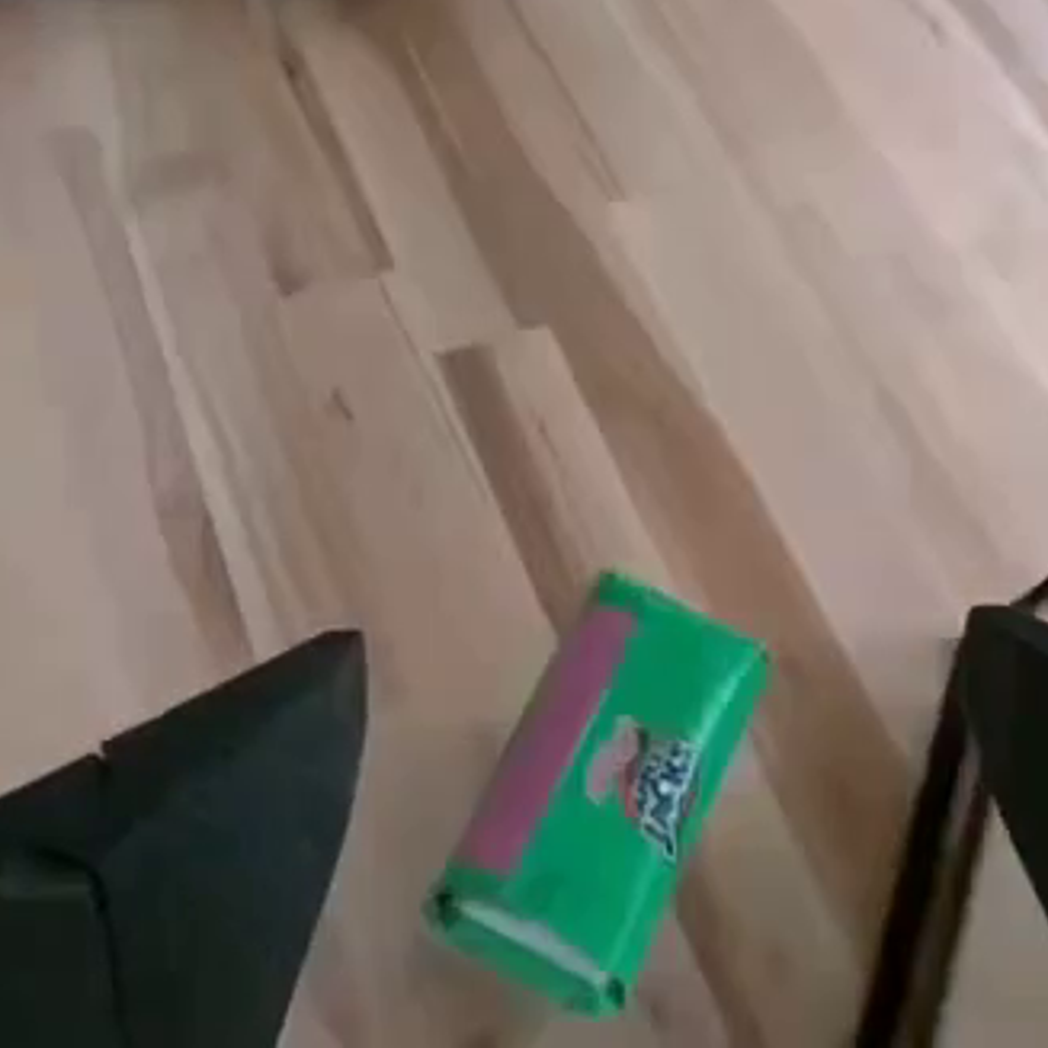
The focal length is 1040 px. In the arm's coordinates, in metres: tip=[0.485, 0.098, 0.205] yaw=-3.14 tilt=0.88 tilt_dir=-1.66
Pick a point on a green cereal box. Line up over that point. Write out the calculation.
Green cereal box: pixel (597, 786)
Going straight down, the gripper lands at: (560, 834)
Gap right in the image ≈ 0.007 m
Gap up in the image ≈ 0.009 m
Image right, in the arm's axes = (cos(yaw), sin(yaw)) = (cos(-3.14), sin(-3.14)) = (-1.000, -0.002)
Image up, in the arm's axes = (-sin(yaw), cos(yaw)) = (0.002, -1.000)
Move = gap right × image right + gap up × image up = 0.007 × (-1.000, -0.002) + 0.009 × (0.002, -1.000) = (-0.007, -0.009) m
Target = tip + move = (0.485, 0.098) + (-0.007, -0.009) = (0.478, 0.089) m
Length of the move = √((-0.007)² + (-0.009)²) = 0.011 m
Lined up before the move (within 0.02 m)? 0.011 < 0.02, so yes
